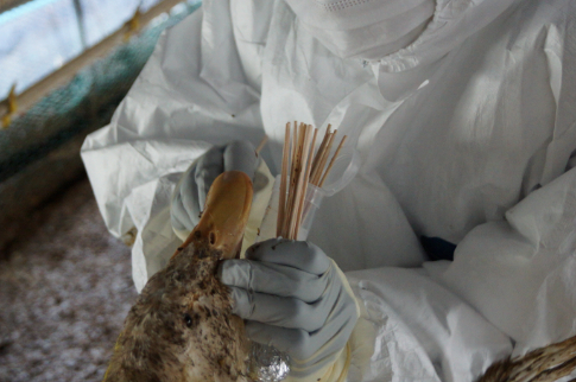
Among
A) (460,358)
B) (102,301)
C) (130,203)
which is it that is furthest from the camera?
(102,301)

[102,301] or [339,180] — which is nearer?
[339,180]

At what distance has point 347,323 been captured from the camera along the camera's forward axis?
930mm

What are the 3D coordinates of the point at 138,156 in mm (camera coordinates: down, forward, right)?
(-88, 1439, -378)

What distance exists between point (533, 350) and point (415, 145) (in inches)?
17.8

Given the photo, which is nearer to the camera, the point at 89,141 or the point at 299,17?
the point at 299,17

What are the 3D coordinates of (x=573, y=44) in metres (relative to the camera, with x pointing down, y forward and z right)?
(-0.23, 0.94, 0.45)

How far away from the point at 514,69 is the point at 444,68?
0.16m

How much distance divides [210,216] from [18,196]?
8.35 ft

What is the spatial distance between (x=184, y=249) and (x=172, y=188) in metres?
0.52

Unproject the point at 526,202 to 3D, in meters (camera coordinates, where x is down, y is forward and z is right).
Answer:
(0.02, 0.99, 0.39)

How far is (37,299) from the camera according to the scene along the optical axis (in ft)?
8.36

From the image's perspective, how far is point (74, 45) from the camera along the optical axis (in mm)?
3538

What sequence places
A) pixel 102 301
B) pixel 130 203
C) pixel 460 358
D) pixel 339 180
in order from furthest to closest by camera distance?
pixel 102 301 → pixel 130 203 → pixel 339 180 → pixel 460 358

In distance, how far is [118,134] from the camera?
1506 mm

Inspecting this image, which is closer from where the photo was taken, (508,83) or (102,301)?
(508,83)

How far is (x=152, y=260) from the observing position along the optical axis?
1265mm

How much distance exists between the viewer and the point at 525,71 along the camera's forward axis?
1.00 metres

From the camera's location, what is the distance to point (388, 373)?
3.06 feet

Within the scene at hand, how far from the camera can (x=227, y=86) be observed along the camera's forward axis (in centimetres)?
151

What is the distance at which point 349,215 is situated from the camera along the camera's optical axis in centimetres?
128

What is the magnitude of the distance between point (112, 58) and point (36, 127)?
0.77 metres

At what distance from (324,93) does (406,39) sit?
289 millimetres
